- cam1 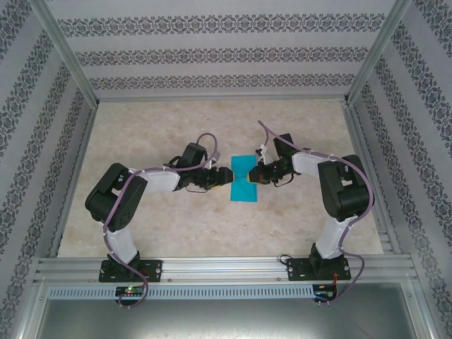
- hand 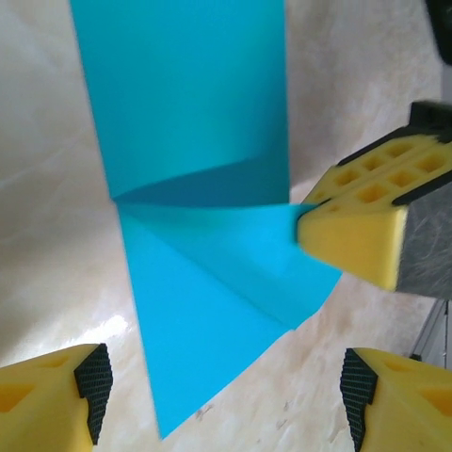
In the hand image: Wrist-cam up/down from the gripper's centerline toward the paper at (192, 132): Up.
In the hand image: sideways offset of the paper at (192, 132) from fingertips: 13 millimetres to the left.
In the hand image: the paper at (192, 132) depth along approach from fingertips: 76 millimetres.
